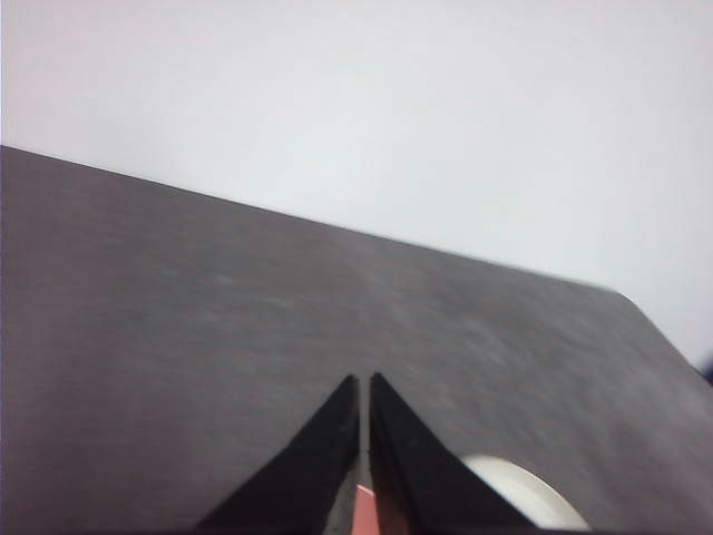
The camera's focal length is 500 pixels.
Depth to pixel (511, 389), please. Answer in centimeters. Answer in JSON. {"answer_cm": 71.1}
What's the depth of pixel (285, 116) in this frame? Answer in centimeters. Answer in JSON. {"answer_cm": 71.6}
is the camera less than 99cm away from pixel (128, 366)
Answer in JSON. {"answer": true}
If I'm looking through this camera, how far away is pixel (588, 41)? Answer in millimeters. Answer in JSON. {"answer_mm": 774}
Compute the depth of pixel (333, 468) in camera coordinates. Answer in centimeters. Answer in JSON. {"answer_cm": 8.3}
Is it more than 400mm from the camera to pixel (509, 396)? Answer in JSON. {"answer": true}
